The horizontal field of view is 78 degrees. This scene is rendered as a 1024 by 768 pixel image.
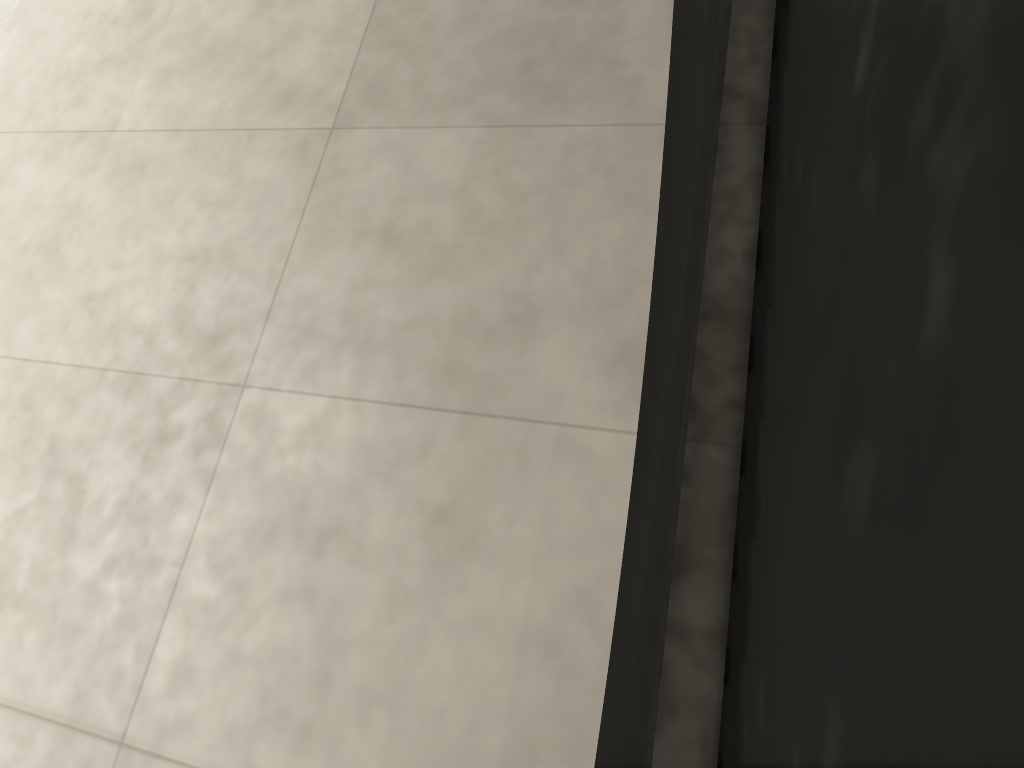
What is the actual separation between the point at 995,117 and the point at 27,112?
2.110m

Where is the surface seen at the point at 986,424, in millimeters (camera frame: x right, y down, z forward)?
(131, 11, 174)

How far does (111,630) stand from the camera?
106.3cm

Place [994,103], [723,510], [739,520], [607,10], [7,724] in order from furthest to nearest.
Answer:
[607,10], [7,724], [723,510], [739,520], [994,103]

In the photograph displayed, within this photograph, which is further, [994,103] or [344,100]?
[344,100]

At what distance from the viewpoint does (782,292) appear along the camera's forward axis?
0.649m

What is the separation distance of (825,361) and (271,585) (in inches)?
36.50

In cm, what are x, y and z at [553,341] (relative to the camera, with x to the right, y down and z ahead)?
(7.0, -7.2, 106.7)

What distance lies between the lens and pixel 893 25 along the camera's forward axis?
12.53 inches

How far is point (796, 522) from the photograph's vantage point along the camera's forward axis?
439mm

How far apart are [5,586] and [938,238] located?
4.818 ft

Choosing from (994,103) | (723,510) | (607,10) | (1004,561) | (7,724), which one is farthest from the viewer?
(607,10)

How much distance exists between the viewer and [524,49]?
1.319 meters

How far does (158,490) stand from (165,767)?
0.445m

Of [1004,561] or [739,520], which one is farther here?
[739,520]

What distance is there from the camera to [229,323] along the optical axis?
123.9 centimetres

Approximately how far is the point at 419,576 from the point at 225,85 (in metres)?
1.252

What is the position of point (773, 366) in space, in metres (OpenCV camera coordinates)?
(0.273, -0.018, 0.659)

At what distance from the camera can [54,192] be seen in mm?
1499

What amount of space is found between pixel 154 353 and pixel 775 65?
1262 mm

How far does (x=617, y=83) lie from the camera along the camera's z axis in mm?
1231

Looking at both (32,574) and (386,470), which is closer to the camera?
(386,470)

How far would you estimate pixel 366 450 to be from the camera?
107.4 centimetres
